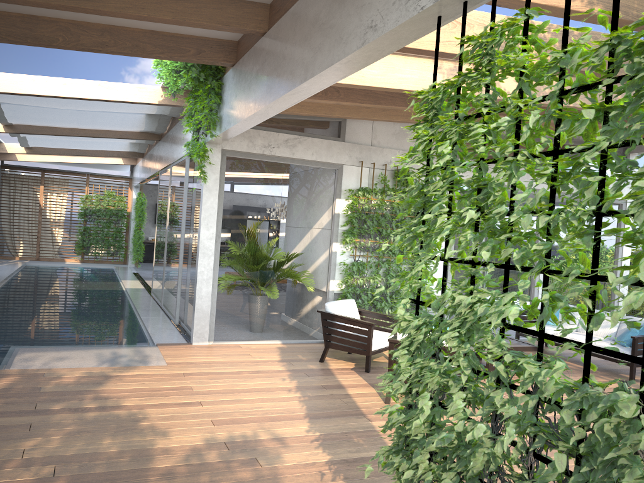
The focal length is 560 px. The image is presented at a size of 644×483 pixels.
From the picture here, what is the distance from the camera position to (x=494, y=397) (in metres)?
2.06

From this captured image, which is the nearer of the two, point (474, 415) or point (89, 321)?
point (474, 415)

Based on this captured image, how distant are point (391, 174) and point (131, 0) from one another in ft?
15.9

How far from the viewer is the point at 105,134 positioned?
39.5ft

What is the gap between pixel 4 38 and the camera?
5310 mm

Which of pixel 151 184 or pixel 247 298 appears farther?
pixel 151 184

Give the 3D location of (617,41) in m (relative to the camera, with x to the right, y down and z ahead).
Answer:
(0.88, -0.59, 1.66)

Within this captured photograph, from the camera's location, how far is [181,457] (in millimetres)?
3869

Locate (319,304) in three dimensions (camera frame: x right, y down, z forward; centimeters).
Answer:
(-3, 93, 822)

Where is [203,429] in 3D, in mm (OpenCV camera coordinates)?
(-939, 1492, 4419)

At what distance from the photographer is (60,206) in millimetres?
19466

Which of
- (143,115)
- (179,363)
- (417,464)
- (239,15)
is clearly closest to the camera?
(417,464)

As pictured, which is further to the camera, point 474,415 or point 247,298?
point 247,298

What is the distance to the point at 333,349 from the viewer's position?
779 centimetres

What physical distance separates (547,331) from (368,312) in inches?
118

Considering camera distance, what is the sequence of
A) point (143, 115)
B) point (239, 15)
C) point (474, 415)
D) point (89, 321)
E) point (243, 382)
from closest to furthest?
1. point (474, 415)
2. point (239, 15)
3. point (243, 382)
4. point (89, 321)
5. point (143, 115)

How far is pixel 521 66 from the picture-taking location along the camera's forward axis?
208cm

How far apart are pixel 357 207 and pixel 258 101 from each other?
131 inches

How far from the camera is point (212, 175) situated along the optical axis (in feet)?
24.5

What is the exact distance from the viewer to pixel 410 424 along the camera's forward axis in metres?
2.48

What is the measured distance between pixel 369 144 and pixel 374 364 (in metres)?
3.30

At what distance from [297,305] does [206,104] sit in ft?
10.1

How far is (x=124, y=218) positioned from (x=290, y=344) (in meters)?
13.6
